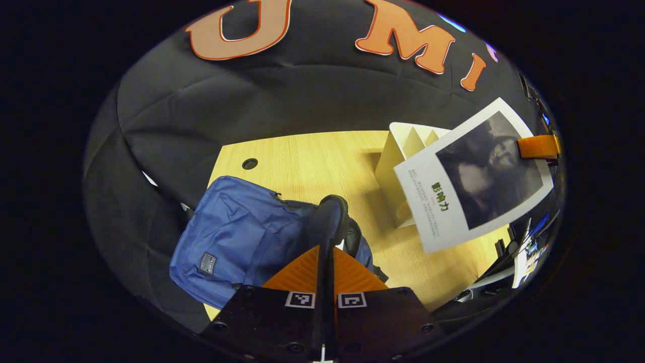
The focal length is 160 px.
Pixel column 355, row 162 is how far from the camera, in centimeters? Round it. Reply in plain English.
The distance from the camera to pixel column 355, row 162 is 54 centimeters.

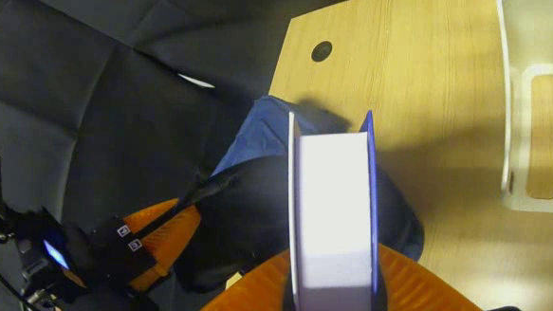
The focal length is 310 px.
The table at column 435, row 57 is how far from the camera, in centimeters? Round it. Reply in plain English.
The distance from the camera to the table at column 435, row 57 is 42 centimeters.

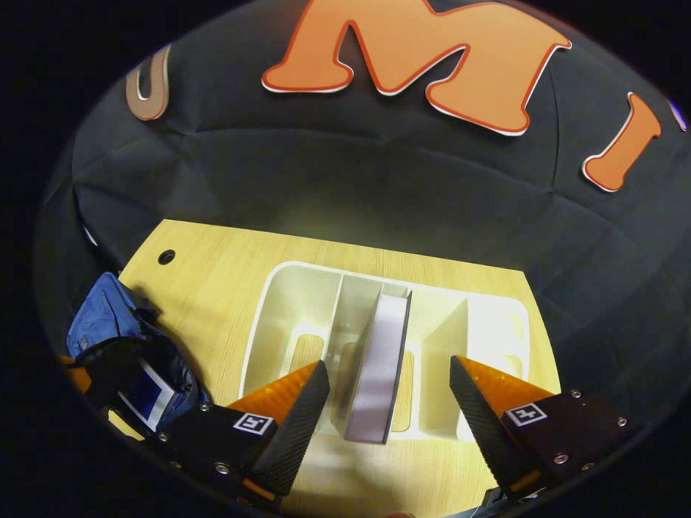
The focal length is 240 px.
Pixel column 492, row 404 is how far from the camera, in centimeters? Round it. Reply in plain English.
The distance from the camera to pixel column 492, row 404 is 7 centimeters.

